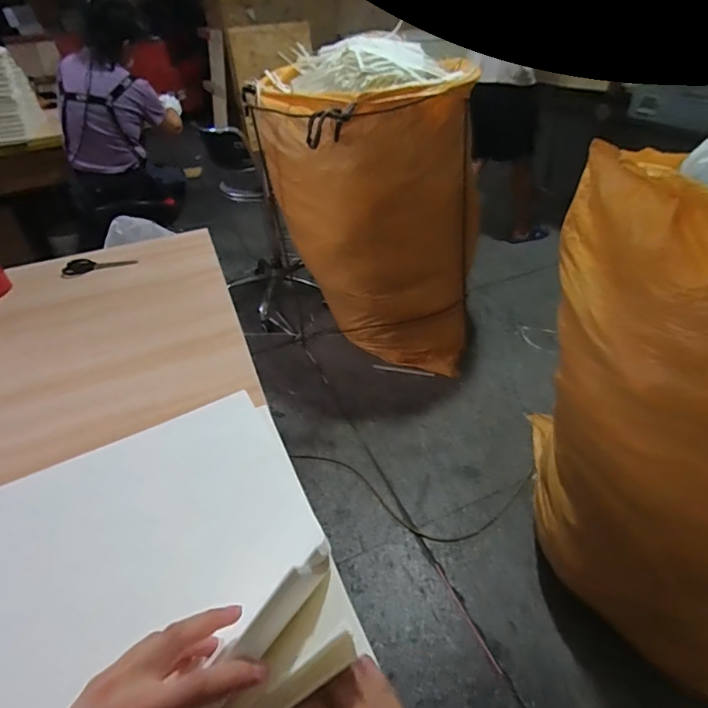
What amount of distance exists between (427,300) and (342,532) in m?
0.922

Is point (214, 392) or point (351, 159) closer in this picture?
point (214, 392)

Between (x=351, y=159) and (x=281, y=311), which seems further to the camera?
(x=281, y=311)

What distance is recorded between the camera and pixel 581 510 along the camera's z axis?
1065 mm

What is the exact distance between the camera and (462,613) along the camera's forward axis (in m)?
1.192

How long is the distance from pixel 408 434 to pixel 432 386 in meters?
0.279

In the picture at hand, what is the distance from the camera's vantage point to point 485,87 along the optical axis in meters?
2.318

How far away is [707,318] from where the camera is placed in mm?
704

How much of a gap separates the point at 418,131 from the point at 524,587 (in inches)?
52.85

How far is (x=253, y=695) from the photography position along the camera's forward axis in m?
0.321

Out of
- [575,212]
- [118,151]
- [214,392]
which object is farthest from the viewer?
[118,151]

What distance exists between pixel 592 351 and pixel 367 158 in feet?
3.017

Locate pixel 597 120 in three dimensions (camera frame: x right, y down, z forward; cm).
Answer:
(117.8, -113.0, 226.0)

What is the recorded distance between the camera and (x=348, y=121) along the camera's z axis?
137.8cm

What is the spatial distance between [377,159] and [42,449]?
120.9cm

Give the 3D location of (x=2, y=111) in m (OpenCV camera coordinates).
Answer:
(-1.522, -1.049, 2.024)

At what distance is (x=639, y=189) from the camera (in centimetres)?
77.8

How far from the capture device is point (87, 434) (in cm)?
70.5

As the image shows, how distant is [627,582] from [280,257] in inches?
75.69

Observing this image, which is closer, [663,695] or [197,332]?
[197,332]

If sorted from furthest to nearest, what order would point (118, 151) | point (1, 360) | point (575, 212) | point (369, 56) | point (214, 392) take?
point (118, 151) > point (369, 56) > point (575, 212) > point (1, 360) > point (214, 392)

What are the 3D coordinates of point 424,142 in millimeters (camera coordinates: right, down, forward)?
(222, -670, 1476)

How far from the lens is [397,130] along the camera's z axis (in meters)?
1.417
